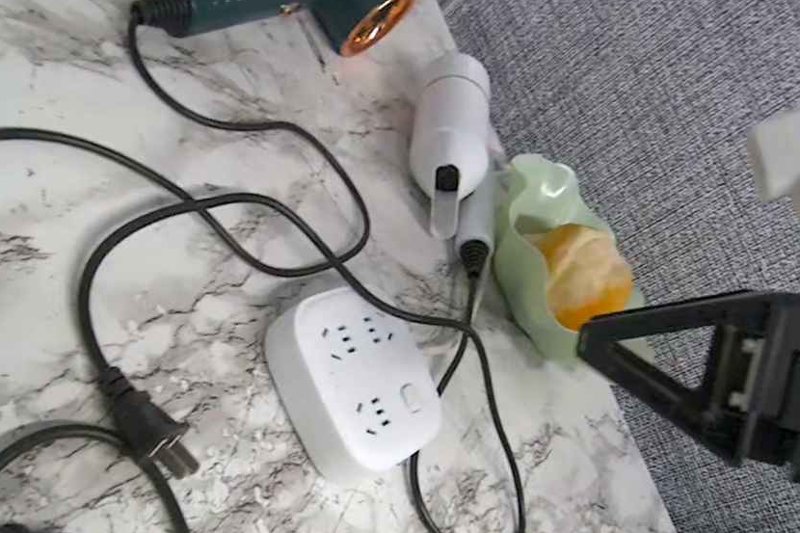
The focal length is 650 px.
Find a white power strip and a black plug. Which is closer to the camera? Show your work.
White power strip: at (352, 375), depth ≈ 34.0 cm
Black plug: at (152, 432), depth ≈ 25.8 cm
Comparison: 25.8 < 34.0
Closer to the camera: black plug
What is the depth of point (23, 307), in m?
0.256
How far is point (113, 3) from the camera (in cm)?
35.9
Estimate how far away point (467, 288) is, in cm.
52.8
